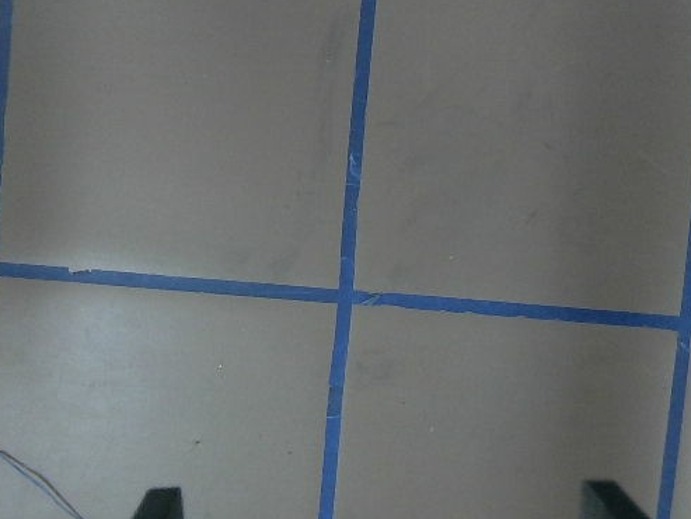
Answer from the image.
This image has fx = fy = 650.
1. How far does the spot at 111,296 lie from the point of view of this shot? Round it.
44 centimetres
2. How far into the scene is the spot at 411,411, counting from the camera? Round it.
45 centimetres
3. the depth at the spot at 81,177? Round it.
44 centimetres
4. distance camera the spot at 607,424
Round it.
46 centimetres
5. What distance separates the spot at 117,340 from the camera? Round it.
45 centimetres
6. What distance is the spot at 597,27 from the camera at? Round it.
44 centimetres
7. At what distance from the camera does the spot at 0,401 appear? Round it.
45 centimetres
